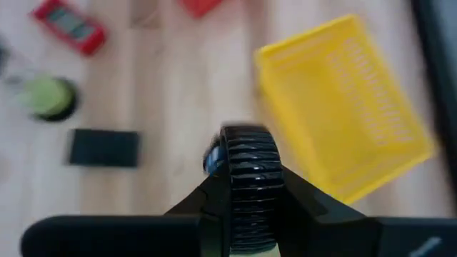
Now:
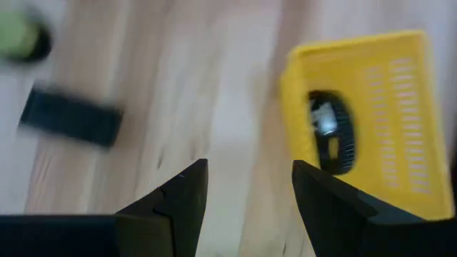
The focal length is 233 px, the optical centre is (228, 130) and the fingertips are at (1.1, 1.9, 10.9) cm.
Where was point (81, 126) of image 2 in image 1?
[111, 153]
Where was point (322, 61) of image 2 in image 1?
[285, 56]
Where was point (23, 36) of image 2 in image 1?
[61, 98]
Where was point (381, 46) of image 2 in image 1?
[326, 34]
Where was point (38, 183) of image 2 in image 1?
[87, 205]
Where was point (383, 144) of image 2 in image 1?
[362, 111]
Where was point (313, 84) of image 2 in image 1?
[286, 77]
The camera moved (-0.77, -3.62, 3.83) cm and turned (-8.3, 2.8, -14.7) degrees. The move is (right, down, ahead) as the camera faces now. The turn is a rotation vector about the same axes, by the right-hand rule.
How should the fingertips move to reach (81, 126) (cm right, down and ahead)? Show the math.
Same point in image 1: (111, 153)
Lens distortion: small
Without the rotation = (111, 153) rotated by (8.3, -2.8, 14.7) degrees = (98, 87)
Parallax in y = 87 - 126 = -39 px
Pixels from centre = 87 - 130 = -43 px
Depth = (focal length * move down - pixels from centre * move ahead) / parallax = (233 * (-3.62) - (-43) * 3.83) / (-39) = (-843.46 - (-164.69)) / (-39) = -678.77 / (-39) = 17.4 cm
Right of the camera = (x - centre x) * depth / focal length = (81 - 228) * 17.4 / 233 = -11.0 cm
Down from the camera = (y - centre y) * depth / focal length = (126 - 130) * 17.4 / 233 = -0.3 cm
From the fingertips = (right, down, depth) - fingertips = (-11.0, -0.3, 17.4) - (1.1, 1.9, 10.9) = (-12.1, -2.2, 6.5) cm
Between the fingers? no
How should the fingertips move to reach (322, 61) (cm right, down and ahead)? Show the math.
Same point in image 1: (285, 56)
Lens distortion: small
Without the rotation = (285, 56) rotated by (8.3, -2.8, 14.7) degrees = (298, 35)
Parallax in y = 35 - 61 = -26 px
Pixels from centre = 35 - 130 = -95 px
Depth = (focal length * move down - pixels from centre * move ahead) / parallax = (233 * (-3.62) - (-95) * 3.83) / (-26) = (-843.46 - (-363.85)) / (-26) = -479.61 / (-26) = 18.4 cm
Right of the camera = (x - centre x) * depth / focal length = (322 - 228) * 18.4 / 233 = 7.4 cm
Down from the camera = (y - centre y) * depth / focal length = (61 - 130) * 18.4 / 233 = -5.4 cm
From the fingertips = (right, down, depth) - fingertips = (7.4, -5.4, 18.4) - (1.1, 1.9, 10.9) = (6.3, -7.3, 7.5) cm
Between the fingers? no
